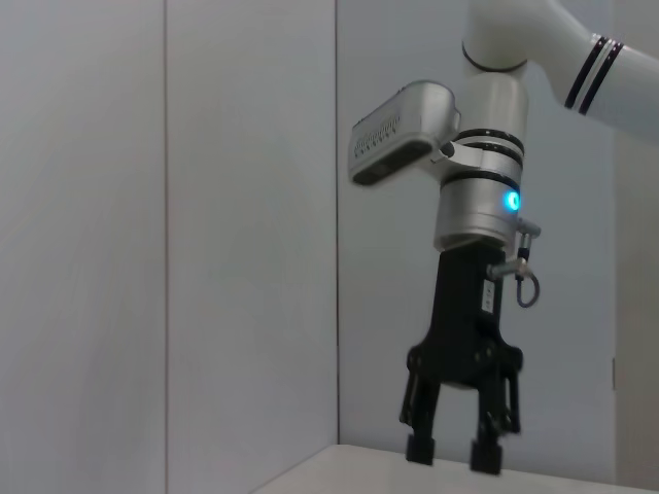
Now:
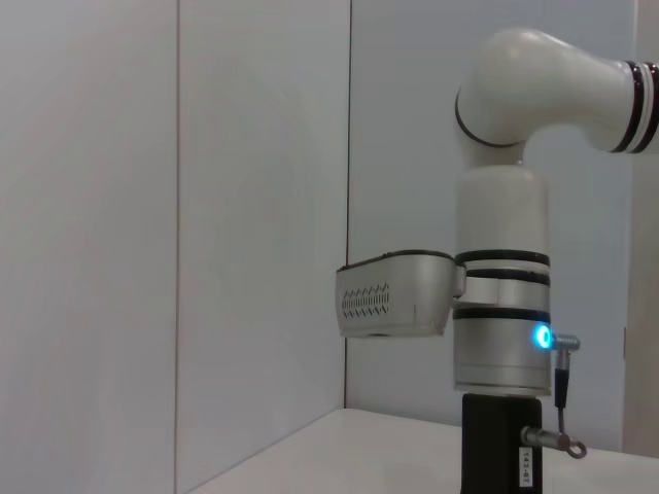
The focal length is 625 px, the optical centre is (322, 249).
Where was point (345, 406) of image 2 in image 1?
[339, 442]
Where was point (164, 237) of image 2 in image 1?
[154, 279]
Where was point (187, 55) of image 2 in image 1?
[176, 101]
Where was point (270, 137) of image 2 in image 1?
[259, 177]
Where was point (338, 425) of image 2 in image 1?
[332, 462]
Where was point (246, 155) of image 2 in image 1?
[236, 196]
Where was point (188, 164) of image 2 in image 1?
[178, 206]
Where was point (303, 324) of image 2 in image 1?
[295, 360]
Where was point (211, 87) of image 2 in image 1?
[200, 131]
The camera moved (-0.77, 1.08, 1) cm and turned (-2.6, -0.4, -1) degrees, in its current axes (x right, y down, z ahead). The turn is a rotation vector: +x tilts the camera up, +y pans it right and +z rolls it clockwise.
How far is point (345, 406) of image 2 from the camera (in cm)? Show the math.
Match in image 1: (339, 442)
Lens distortion: small
Corrected for the turn = (339, 442) rotated by (2.6, 0.4, 1) degrees = (340, 412)
Parallax in y = 412 - 406 = 6 px, too small to triangulate
Depth ≈ 97.6 cm
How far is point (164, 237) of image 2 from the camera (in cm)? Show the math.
Match in image 1: (154, 279)
Lens distortion: small
Corrected for the turn = (154, 279) rotated by (2.6, 0.4, 1) degrees = (159, 248)
Parallax in y = 248 - 237 = 11 px
Pixels from centre = 248 - 249 = -1 px
Depth = (focal length × move down - pixels from centre × move ahead) / parallax = (625 × 1.08 - (-1) × 1) / 11 = (675 - (-1)) / 11 = 676 / 11 = 61.5 cm
